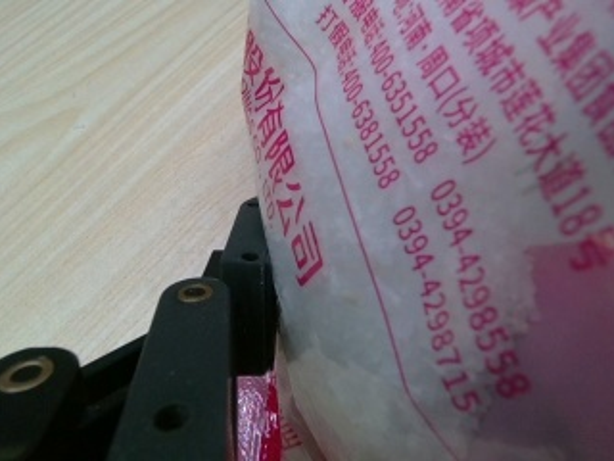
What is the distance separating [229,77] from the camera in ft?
0.572

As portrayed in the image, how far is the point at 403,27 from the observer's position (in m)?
0.054

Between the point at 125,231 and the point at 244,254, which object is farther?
the point at 125,231

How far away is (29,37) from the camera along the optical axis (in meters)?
0.200

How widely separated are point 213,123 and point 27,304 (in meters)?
0.090

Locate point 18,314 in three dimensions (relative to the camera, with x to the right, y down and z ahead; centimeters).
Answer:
(-9.4, 2.7, 13.5)

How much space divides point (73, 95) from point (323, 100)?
16.0 centimetres

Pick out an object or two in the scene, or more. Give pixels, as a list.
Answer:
- bag [480, 193]

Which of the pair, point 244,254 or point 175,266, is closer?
point 244,254

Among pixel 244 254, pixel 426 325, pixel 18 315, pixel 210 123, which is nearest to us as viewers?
pixel 426 325

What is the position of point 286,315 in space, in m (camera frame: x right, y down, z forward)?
(-0.003, 0.013, 0.066)

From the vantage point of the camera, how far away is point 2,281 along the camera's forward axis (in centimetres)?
14.1

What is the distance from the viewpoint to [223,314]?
56 mm

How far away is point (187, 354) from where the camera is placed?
4.9 centimetres

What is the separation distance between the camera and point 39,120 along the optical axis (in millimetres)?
174

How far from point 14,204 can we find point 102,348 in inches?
2.80

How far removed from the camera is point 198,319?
5.4cm
